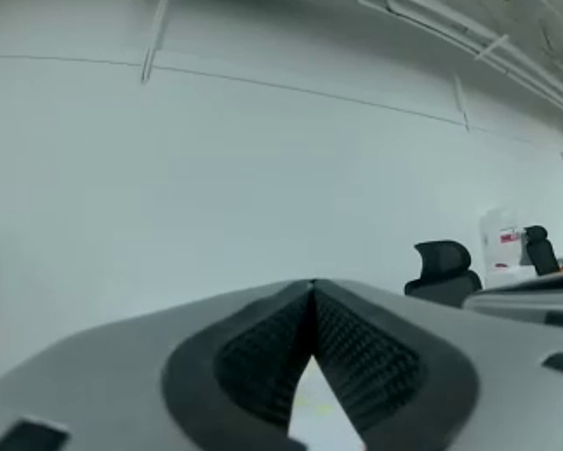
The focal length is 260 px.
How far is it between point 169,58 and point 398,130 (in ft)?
4.084

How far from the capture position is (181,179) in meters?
1.025

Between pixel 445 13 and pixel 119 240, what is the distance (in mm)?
2247

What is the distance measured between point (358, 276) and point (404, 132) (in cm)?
81.0

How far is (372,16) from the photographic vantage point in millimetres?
1285

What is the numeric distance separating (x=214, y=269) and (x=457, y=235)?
4.208 ft

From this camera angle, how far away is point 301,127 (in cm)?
114.4

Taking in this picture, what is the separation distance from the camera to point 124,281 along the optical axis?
0.964 m

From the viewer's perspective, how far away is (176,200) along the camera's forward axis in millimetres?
1020

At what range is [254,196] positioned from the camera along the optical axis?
42.77 inches

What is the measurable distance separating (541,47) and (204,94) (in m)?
2.874

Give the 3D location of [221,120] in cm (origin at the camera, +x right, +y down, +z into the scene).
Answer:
(-27.0, -44.6, 106.5)

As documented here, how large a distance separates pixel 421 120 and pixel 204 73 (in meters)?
1.232

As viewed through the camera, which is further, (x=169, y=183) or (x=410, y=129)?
(x=410, y=129)

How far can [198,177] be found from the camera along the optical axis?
1.040 m

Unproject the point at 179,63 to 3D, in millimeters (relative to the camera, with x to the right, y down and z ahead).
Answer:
(-497, -726, 1028)

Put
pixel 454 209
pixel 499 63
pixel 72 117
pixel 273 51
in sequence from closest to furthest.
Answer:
pixel 72 117 → pixel 273 51 → pixel 454 209 → pixel 499 63

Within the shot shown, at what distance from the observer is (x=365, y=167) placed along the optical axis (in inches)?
47.56

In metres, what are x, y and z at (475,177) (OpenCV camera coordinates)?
(1.227, -0.247, 1.388)

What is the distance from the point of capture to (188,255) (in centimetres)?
102.3

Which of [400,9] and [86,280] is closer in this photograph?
[86,280]

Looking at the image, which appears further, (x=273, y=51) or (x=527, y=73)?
(x=527, y=73)

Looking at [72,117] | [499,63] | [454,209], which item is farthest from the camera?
[499,63]
